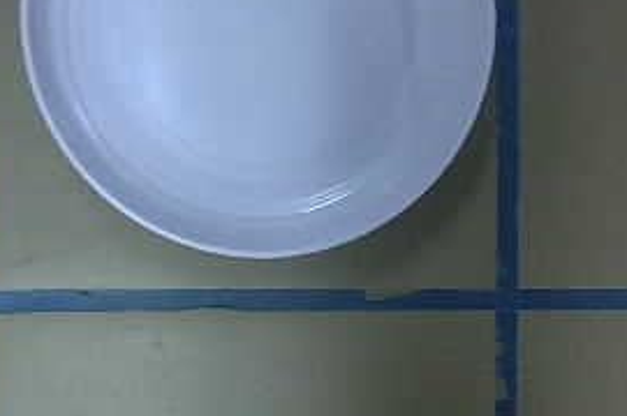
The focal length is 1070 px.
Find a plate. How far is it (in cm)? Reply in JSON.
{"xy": [257, 21], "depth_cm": 47.5}
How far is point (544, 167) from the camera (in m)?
0.489
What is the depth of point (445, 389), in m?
0.496
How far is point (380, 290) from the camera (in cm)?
49.2
